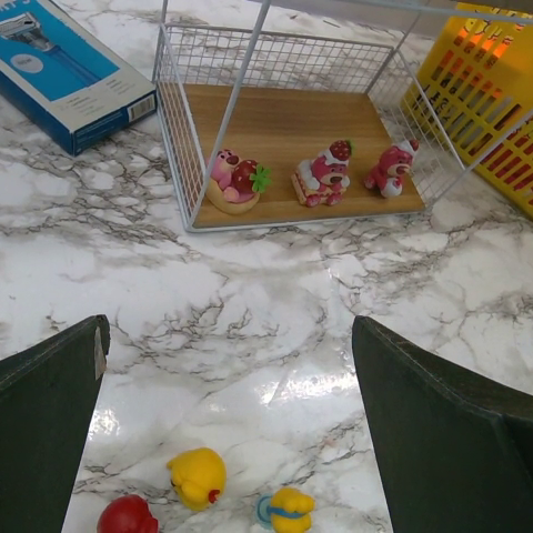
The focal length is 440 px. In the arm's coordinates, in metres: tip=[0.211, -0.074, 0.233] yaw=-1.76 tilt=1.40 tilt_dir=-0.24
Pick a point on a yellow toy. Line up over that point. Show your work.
Yellow toy: at (197, 478)
Going straight down, the gripper lands at: (156, 432)
Error right in the image ~ 0.024 m
Error up in the image ~ -0.035 m
Image right, in the arm's axes = (cos(yaw), sin(yaw)) = (cos(-1.76), sin(-1.76)) = (-0.188, -0.982)
Image up, in the arm's axes = (-sin(yaw), cos(yaw)) = (0.982, -0.188)
Move = error right * image right + error up * image up = 0.024 * (-0.188, -0.982) + (-0.035) * (0.982, -0.188) = (-0.039, -0.017) m
Goal = tip + move = (0.211, -0.074) + (-0.039, -0.017) = (0.172, -0.091) m
Distance to move = sqrt((-0.039)**2 + (-0.017)**2) = 0.043 m
Lined up already (within 0.02 m)? 0.043 >= 0.02, so no
